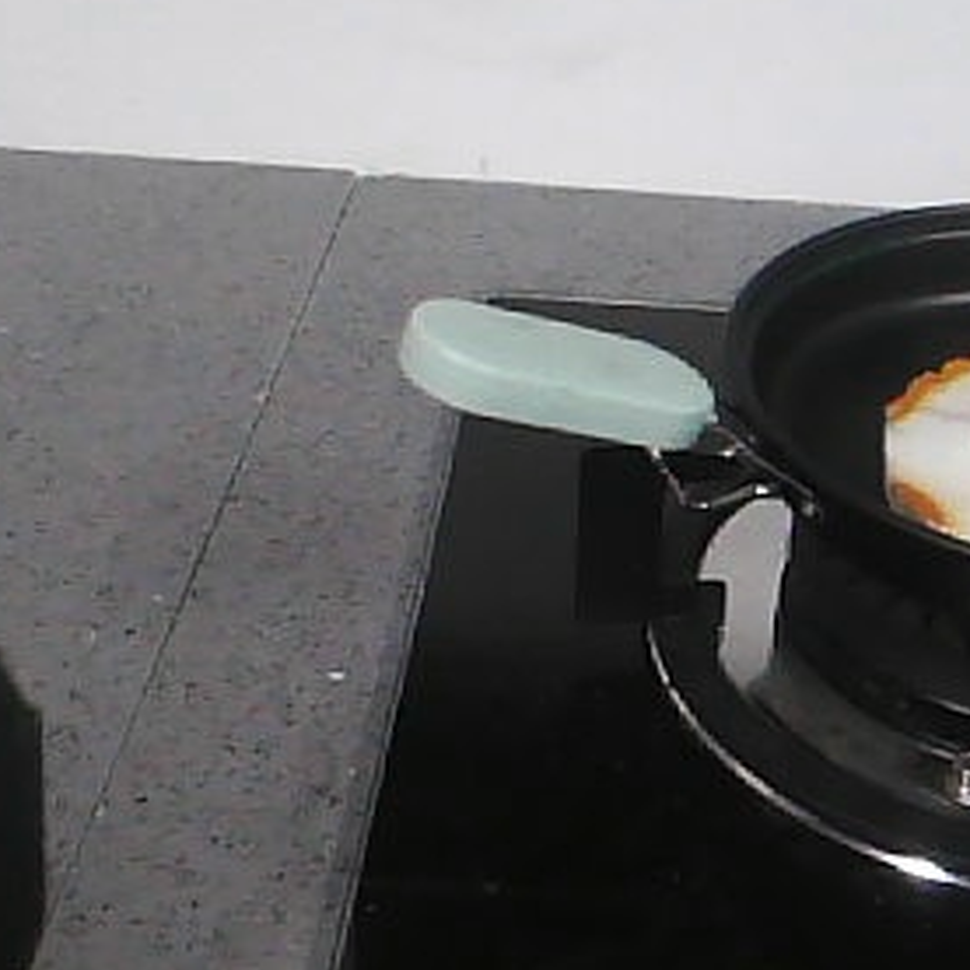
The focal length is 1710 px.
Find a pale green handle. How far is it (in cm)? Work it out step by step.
Position in the image: (509, 365)
Endpoints: (404, 342), (712, 411)
Apparent size = √((712 − 404)² + (411 − 342)²) = 316 px
True size ≈ 6.2 cm
Depth = focal length × true size / apparent size = 1710 × 6.2 / 316 = 33.6 cm
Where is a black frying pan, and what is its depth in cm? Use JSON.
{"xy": [891, 295], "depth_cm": 45.3}
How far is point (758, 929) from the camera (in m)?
0.355
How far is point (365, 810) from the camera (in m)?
0.384
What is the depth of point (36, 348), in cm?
54.4
